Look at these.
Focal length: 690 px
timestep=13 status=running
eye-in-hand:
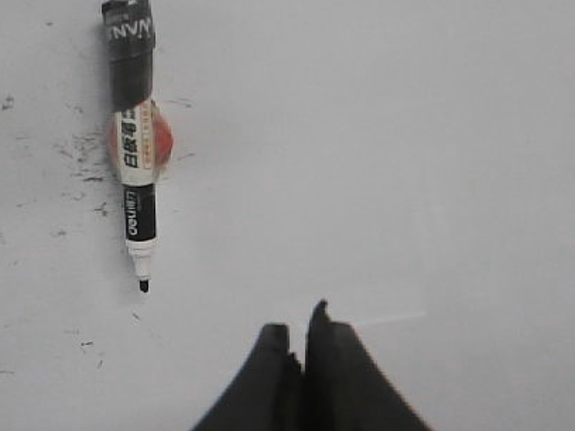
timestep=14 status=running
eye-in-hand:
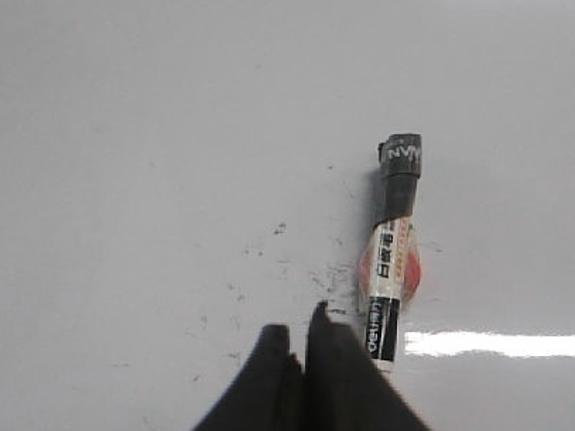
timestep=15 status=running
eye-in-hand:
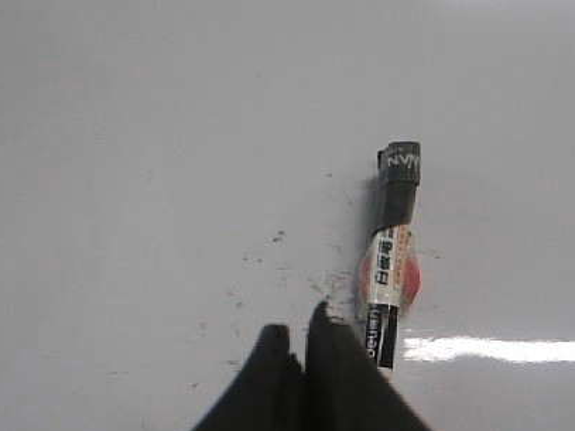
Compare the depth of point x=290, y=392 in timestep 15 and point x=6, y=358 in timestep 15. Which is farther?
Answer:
point x=6, y=358 in timestep 15
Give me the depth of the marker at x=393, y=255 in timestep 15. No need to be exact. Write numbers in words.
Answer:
thirty-two centimetres
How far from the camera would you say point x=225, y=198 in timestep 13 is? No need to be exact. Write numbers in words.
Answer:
thirty-five centimetres
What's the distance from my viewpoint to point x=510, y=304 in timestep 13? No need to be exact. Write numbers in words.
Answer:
forty-one centimetres
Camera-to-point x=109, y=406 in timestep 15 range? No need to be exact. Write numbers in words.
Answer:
thirty-four centimetres
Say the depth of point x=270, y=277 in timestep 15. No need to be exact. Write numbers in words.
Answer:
thirty-five centimetres
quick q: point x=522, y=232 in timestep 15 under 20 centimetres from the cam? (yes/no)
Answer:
no
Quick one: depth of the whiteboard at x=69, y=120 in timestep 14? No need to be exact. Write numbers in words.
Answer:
thirty-eight centimetres
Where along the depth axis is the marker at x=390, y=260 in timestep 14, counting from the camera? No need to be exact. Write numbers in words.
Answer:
thirty-one centimetres
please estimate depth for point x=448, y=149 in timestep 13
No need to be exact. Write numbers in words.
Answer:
thirty-six centimetres
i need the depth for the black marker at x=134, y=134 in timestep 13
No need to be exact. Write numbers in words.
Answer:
thirty-one centimetres
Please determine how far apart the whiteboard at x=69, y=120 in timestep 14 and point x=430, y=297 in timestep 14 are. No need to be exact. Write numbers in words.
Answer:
twenty-one centimetres
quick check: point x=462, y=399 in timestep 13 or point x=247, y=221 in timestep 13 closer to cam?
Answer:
point x=247, y=221 in timestep 13
